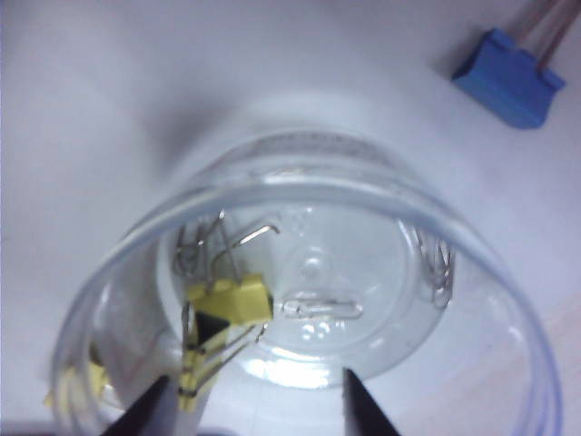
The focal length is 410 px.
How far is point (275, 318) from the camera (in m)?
0.15
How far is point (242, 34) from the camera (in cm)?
11.8
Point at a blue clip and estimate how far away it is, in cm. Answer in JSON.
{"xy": [499, 74], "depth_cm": 10.9}
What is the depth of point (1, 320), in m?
0.16
